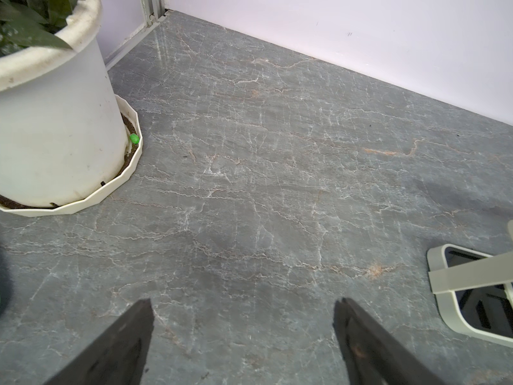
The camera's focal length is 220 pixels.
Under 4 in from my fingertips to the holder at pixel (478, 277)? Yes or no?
No

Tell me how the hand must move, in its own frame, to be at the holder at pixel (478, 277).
8.4 in right / 2.5 in down / 3.0 in forward

